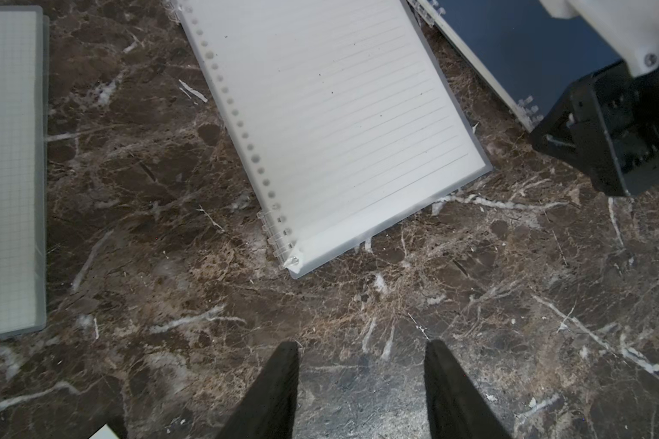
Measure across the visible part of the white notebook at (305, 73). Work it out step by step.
True size ≈ 18.8 cm
Edge pixels: (222, 117), (412, 18)
Size in the image = √((412 - 222)² + (117 - 18)²) = 214 px
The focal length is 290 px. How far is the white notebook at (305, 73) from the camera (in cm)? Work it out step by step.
Distance = focal length × true size / size in the image = 290 × 18.8 / 214 = 25.5 cm
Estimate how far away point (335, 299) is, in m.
0.216
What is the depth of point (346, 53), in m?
0.251
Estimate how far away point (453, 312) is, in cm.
22.8
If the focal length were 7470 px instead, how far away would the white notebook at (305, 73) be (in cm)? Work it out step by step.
Distance = focal length × true size / size in the image = 7470 × 18.8 / 214 = 656.2 cm
